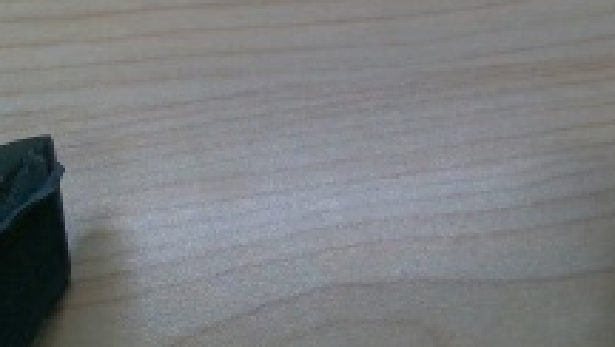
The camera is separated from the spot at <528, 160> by 11.2 centimeters.
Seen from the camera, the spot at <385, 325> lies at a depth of 10.1 centimeters.
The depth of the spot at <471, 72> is 11.9 centimeters.
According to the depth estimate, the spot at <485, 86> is 11.8 centimeters from the camera.
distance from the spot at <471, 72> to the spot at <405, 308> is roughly 4.8 centimeters
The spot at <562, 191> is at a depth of 10.9 centimeters.
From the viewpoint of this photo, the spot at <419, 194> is 10.9 centimeters away.
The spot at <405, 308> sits 10.2 centimeters from the camera.
